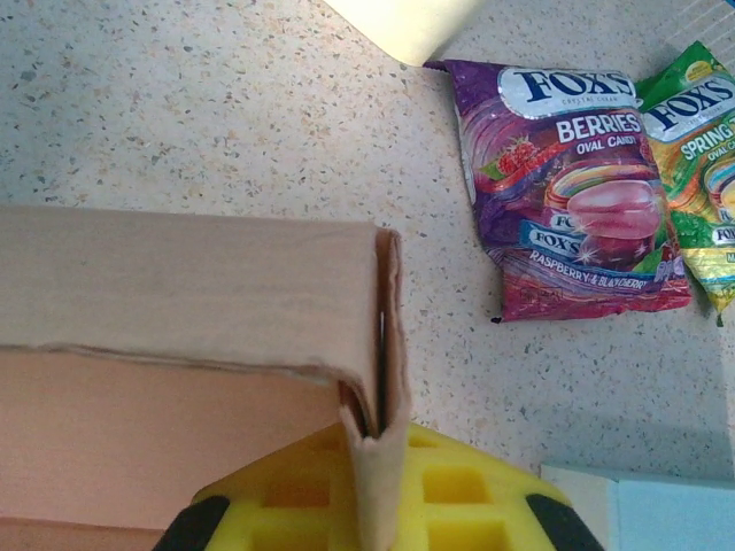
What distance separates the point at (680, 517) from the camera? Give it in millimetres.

Roughly 193 millimetres

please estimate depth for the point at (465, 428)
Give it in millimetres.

Roughly 211 millimetres

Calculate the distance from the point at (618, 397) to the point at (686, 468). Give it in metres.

Roughly 0.062 metres

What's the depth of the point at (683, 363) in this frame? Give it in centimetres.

Roughly 27.7 centimetres

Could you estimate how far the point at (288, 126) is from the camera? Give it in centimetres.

Roughly 21.1 centimetres

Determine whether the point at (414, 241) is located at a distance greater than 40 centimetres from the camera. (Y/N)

N

